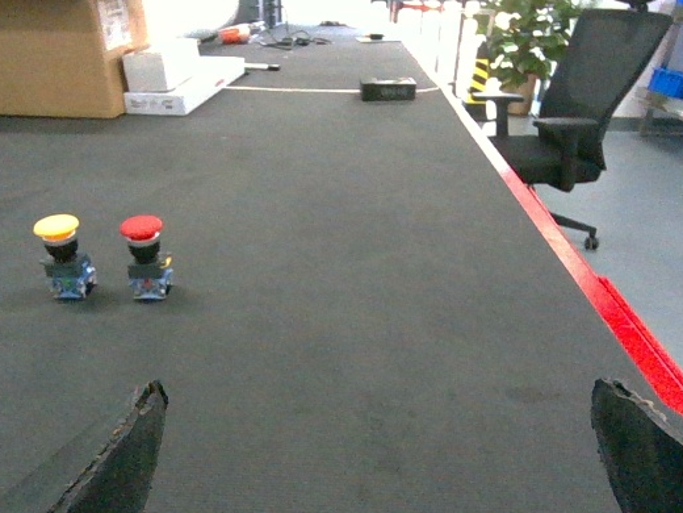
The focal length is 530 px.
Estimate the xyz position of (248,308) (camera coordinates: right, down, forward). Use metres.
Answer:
(-0.091, 0.051, 0.514)

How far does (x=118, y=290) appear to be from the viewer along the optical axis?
1.759ft

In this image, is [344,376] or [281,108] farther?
[281,108]

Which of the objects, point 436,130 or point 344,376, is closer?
point 344,376

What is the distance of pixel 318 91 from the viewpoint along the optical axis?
4.691ft

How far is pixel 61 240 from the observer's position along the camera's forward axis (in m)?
0.487

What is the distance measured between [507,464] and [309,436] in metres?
0.137

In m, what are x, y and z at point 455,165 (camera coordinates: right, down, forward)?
(0.195, -0.157, 0.926)

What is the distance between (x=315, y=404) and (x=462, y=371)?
12.8 cm

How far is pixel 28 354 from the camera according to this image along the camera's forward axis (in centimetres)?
44.2

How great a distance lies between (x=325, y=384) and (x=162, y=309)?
19.1cm

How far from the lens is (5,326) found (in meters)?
0.476

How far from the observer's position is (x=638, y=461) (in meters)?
0.086

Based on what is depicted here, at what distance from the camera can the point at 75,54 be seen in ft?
3.527

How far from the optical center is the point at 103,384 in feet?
1.347

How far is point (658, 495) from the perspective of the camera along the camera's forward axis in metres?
0.084

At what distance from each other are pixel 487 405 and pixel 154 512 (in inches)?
9.77

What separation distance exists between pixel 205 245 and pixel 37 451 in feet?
1.056

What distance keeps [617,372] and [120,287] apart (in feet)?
1.559

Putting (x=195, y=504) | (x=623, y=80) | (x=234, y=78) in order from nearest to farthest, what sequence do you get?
(x=195, y=504)
(x=234, y=78)
(x=623, y=80)

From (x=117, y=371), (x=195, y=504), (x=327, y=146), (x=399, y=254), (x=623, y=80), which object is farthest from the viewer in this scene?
(x=623, y=80)

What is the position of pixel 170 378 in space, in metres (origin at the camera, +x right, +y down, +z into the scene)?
(-0.139, 0.099, 0.420)

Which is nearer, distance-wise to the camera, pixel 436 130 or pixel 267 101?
pixel 436 130
